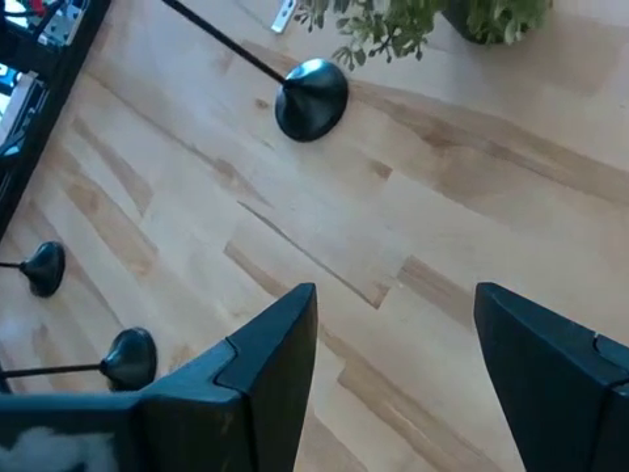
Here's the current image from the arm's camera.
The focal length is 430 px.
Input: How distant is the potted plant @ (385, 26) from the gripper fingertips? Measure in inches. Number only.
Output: 4.9
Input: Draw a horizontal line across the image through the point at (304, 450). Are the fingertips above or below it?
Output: above
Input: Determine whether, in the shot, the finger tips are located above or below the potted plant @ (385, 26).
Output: below
